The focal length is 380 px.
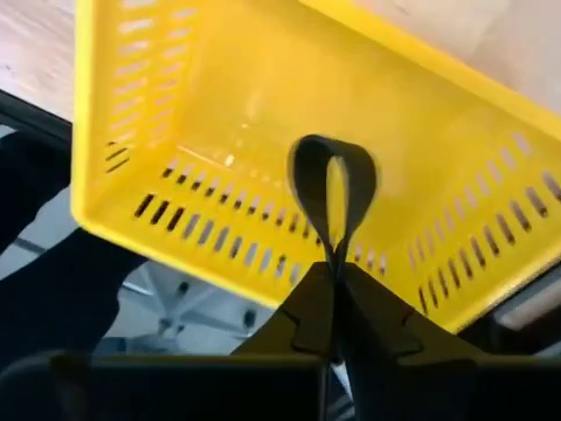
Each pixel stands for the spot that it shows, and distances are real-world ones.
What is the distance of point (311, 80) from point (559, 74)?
0.090 meters

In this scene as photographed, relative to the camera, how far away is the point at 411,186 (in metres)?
0.171

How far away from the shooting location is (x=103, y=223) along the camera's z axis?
146 millimetres

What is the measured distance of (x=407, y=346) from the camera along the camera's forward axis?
0.059 meters

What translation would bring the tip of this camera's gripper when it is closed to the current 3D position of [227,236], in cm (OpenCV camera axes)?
(-3.9, -0.8, 5.8)

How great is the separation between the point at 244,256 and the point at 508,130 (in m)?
0.116

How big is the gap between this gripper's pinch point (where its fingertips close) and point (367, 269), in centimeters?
8.2

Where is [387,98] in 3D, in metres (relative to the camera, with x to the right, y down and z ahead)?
(0.043, -0.044, 0.149)

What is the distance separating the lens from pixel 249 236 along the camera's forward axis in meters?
0.171

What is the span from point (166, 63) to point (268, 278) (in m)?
0.092

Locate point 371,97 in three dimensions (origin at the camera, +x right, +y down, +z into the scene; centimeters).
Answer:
(3.6, -4.5, 15.0)

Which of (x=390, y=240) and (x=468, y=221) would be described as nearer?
(x=468, y=221)

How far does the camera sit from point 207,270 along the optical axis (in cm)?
15.3

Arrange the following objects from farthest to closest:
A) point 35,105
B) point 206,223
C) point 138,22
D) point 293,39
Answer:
1. point 35,105
2. point 206,223
3. point 293,39
4. point 138,22

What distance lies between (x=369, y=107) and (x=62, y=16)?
12.9 centimetres

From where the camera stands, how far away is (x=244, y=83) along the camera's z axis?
157 mm

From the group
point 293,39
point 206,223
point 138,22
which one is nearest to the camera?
point 138,22

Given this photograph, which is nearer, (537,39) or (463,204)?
(537,39)

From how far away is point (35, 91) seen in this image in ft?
0.595

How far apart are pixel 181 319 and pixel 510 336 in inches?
46.16

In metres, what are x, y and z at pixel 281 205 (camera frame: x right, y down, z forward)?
(0.001, -0.003, 0.186)

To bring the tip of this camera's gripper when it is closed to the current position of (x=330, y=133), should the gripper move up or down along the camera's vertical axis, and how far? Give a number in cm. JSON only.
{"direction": "up", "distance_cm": 5.2}

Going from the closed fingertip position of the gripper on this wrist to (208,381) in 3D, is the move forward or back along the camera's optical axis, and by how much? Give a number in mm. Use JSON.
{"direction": "back", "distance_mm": 73}

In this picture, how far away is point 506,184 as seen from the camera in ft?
0.446

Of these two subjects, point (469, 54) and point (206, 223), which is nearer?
point (469, 54)

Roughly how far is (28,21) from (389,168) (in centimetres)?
16.4

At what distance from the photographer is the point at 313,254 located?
176 mm
